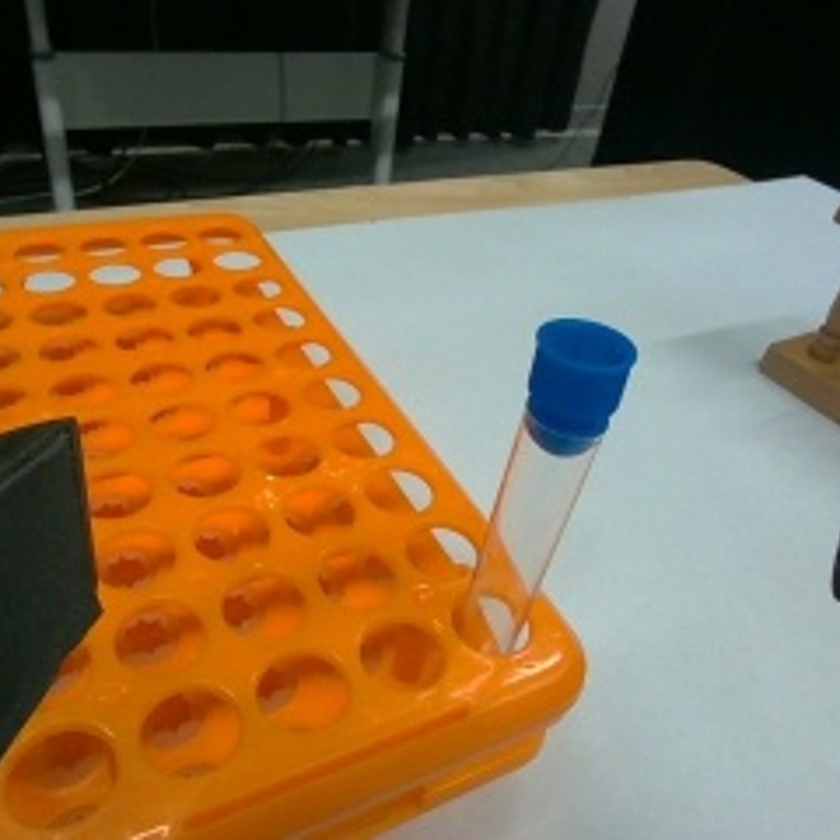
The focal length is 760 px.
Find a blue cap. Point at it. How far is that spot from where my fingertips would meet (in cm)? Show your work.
Where the fingertips would meet: at (457, 471), depth ≈ 11.4 cm
Blue cap: at (579, 379), depth ≈ 12.0 cm
Forward = object depth - fingertip depth = 12.0 - 11.4 = 0.6 cm
Right of the fingertips ≈ 2.0 cm
Down from the fingertips ≈ -1.4 cm
Distance = sqrt(forward^2 + right^2 + down^2) = sqrt(0.6^2 + 2.0^2 + (-1.4)^2) = 2.5 cm
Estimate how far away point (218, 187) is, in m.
2.023
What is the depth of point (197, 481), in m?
0.200
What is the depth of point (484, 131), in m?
2.524
